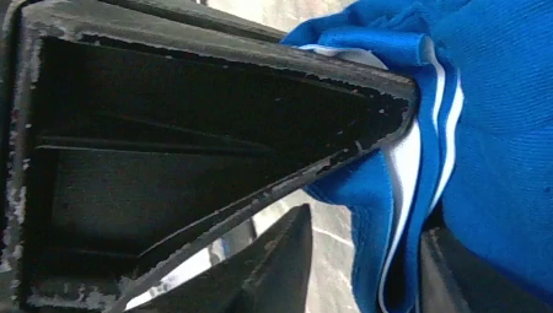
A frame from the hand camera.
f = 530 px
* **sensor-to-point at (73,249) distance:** 0.133 meters
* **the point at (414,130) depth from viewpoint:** 0.122 meters
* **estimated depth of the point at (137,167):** 0.127 meters
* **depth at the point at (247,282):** 0.093 meters
